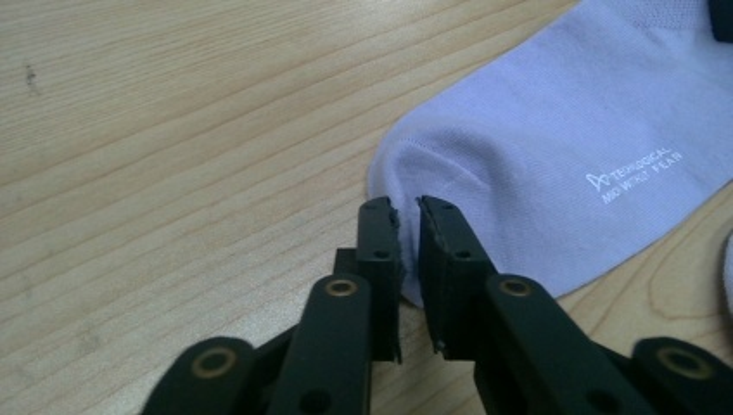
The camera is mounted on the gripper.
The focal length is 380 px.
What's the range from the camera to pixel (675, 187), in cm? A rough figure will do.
Roughly 13 cm from the viewpoint.
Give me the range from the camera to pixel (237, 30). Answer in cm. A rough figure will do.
Somewhere near 15 cm.
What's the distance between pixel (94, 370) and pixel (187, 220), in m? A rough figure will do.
approx 0.05 m
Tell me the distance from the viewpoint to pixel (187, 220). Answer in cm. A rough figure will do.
It's about 12 cm away.
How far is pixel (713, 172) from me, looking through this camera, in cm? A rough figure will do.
Estimated at 13 cm.
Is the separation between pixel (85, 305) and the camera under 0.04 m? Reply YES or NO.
NO
